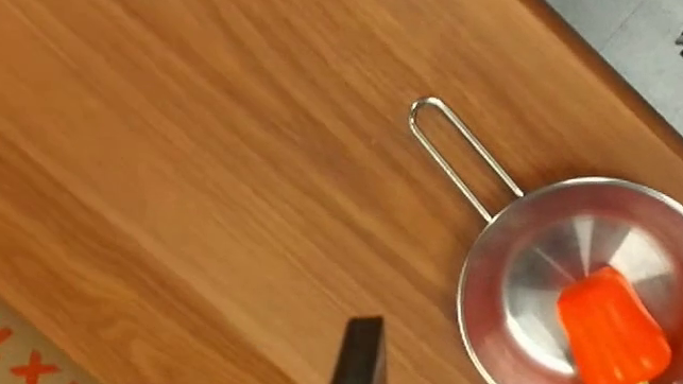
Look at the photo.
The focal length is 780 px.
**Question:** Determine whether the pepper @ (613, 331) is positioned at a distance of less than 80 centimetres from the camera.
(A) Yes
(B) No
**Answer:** (A)

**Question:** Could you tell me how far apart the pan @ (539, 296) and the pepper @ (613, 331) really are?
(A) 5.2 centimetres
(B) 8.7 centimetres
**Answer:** (A)

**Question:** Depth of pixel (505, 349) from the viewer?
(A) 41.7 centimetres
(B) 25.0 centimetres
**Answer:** (A)

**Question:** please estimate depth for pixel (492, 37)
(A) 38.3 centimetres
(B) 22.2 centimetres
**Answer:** (A)

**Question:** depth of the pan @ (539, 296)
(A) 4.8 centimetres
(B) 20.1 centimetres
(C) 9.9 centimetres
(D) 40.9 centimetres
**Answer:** (D)

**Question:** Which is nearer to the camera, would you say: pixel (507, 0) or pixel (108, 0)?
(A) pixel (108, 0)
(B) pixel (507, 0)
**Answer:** (B)

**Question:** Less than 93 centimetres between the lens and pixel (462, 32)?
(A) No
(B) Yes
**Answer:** (B)

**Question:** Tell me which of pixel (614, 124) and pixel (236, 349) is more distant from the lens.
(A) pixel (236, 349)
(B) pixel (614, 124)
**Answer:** (A)

